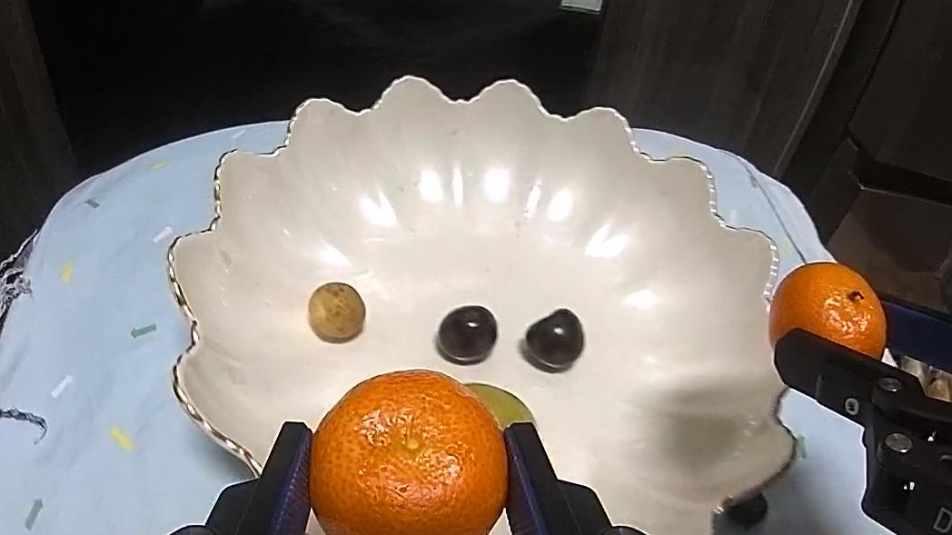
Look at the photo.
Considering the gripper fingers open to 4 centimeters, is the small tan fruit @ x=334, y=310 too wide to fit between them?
No.
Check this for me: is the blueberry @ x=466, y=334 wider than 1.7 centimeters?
Yes.
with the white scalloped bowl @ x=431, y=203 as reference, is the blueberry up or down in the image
down
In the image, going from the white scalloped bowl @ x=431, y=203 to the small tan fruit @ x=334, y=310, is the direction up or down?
down
